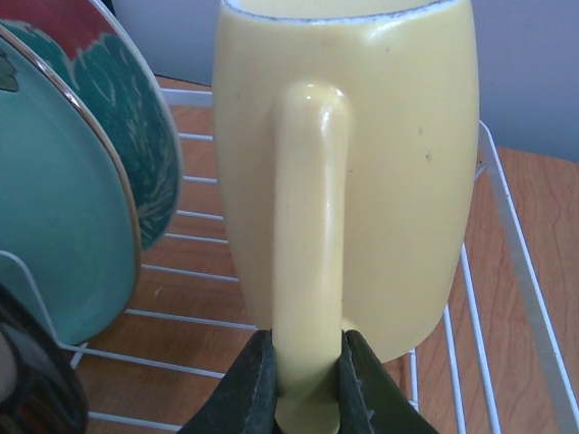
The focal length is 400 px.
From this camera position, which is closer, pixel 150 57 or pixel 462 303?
pixel 462 303

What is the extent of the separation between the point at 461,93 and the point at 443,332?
205 mm

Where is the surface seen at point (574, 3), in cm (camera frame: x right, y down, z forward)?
(24.6, -18.4, 33.2)

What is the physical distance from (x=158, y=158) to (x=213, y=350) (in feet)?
0.397

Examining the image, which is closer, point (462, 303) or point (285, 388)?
point (285, 388)

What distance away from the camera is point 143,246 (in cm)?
24.4

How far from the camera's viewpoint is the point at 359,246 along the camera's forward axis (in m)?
0.093

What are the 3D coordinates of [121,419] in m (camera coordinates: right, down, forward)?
(-0.092, 0.111, 0.220)

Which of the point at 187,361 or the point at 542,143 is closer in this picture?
the point at 187,361

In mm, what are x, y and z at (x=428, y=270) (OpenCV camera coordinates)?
(38, 15, 109)

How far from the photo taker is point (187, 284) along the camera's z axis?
27.8 centimetres

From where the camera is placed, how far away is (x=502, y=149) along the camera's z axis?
381 millimetres

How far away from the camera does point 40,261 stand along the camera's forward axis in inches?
8.25

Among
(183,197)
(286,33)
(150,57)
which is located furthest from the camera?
(150,57)

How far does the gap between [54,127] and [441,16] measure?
0.528ft

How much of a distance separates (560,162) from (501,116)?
0.274 feet

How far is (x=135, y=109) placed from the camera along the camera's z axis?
0.637 ft

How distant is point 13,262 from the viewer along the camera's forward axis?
0.674ft

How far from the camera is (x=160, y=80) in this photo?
46.5cm

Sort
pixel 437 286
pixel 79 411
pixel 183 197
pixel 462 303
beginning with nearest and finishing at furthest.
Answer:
pixel 437 286 < pixel 79 411 < pixel 462 303 < pixel 183 197

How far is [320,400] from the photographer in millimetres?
77

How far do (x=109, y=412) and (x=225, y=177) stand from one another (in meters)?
0.191

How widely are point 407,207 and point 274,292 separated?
0.037m
